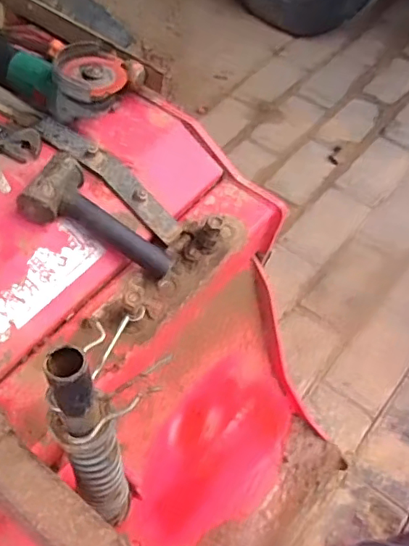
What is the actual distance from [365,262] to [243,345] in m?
0.757

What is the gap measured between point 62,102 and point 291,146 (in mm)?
1311

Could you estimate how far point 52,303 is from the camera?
27.39 inches

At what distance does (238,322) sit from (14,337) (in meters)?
0.463

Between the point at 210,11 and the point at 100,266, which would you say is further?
the point at 210,11

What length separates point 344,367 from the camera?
4.703ft

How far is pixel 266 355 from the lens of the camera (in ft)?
3.638

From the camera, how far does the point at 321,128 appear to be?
2119 mm

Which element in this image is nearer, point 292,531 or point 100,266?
point 100,266

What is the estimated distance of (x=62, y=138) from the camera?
82.1 centimetres

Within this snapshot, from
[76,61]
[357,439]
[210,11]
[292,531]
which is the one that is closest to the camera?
[76,61]

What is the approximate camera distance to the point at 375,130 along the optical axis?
86.03 inches

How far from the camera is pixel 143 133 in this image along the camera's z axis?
88.7 centimetres

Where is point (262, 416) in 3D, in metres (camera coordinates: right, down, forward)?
(0.112, 0.297, 1.127)

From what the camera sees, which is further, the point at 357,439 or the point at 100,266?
the point at 357,439

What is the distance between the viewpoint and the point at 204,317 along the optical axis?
0.918m

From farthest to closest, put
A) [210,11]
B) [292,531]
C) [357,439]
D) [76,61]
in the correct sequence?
[210,11], [357,439], [292,531], [76,61]

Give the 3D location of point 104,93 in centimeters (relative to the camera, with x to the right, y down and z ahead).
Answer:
(-14.3, -24.3, 77.5)

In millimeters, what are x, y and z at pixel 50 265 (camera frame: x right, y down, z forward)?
(-207, -9, 711)

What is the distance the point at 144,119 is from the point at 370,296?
36.90 inches

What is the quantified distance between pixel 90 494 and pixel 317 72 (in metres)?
2.183

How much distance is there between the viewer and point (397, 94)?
7.829 ft

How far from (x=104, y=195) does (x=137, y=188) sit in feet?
0.161
